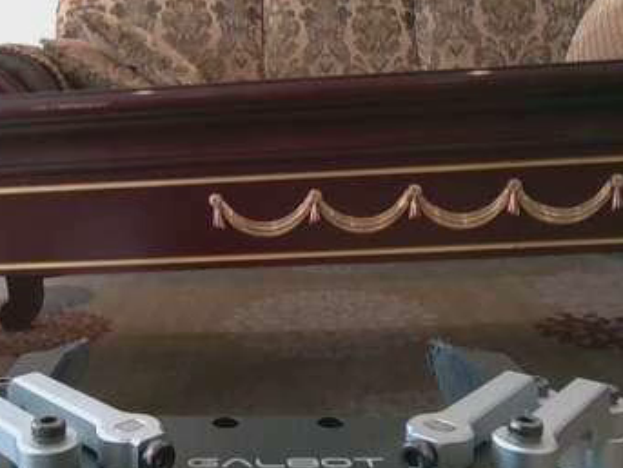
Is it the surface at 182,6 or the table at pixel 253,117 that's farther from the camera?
the surface at 182,6

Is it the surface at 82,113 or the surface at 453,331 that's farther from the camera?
the surface at 453,331

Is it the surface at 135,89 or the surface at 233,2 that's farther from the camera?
the surface at 233,2

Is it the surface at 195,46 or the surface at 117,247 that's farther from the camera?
the surface at 195,46

